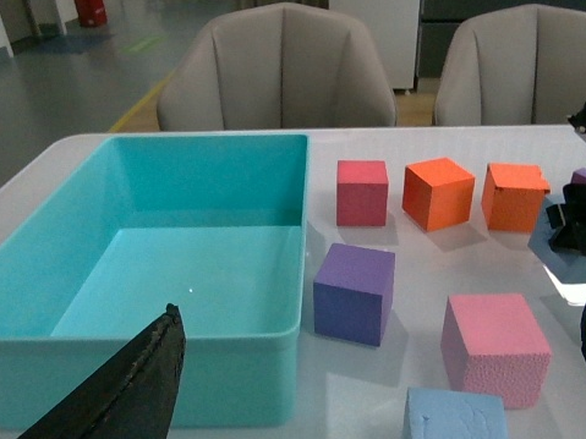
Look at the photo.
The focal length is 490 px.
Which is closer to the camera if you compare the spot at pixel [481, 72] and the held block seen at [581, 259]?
the held block seen at [581, 259]
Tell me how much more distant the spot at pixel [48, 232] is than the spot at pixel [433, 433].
about 16.9 cm
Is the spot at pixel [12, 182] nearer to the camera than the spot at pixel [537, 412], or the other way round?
the spot at pixel [537, 412]
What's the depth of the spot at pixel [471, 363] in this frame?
about 33.1 cm
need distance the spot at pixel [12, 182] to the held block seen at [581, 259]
about 73.1 cm
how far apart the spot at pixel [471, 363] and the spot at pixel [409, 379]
about 7.1 cm
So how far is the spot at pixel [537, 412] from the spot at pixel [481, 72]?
about 80.1 cm
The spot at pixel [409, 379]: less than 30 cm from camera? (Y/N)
N
